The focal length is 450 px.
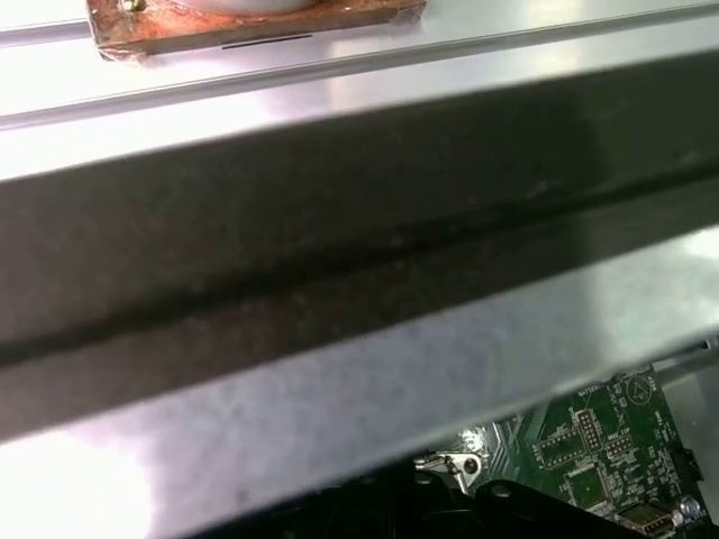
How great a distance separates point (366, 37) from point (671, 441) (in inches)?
9.24

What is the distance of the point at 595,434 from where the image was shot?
0.185 m

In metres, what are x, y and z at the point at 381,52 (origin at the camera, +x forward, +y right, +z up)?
(0.224, 0.012, 0.112)

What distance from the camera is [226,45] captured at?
8.20 inches

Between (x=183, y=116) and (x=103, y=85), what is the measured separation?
36mm

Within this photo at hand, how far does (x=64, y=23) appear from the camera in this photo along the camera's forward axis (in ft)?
0.644

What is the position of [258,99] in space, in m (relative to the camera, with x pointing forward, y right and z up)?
(0.209, -0.046, 0.082)

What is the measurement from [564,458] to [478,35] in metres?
0.211

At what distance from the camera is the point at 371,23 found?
0.224 m

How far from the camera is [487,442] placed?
0.575 feet

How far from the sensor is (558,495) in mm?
177

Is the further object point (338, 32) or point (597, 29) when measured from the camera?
point (597, 29)

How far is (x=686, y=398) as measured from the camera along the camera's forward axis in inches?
8.34

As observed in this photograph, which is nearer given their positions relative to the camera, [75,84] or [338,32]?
[75,84]

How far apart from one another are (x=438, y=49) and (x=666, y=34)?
0.145 m

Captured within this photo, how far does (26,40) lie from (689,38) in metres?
0.351

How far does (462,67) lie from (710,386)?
0.201 meters

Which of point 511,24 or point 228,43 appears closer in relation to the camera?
point 228,43

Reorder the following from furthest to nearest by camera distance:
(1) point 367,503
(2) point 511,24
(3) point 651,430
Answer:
(2) point 511,24 > (3) point 651,430 > (1) point 367,503

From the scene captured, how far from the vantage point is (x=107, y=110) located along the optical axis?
0.638ft

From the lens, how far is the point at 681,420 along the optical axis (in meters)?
0.208

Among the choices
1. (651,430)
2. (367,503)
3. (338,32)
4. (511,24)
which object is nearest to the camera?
(367,503)

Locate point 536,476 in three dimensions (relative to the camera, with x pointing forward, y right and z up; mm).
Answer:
(177, 72, -81)
